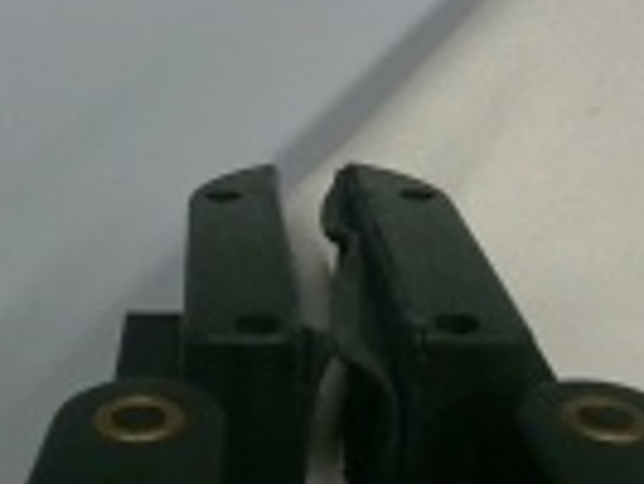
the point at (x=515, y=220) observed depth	15.4 cm
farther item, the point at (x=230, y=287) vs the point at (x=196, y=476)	the point at (x=230, y=287)
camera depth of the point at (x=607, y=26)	17.4 cm
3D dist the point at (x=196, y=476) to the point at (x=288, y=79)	10.0 cm
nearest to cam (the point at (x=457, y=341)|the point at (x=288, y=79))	the point at (x=457, y=341)
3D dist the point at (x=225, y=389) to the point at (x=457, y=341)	1.8 cm
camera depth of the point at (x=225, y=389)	8.2 cm
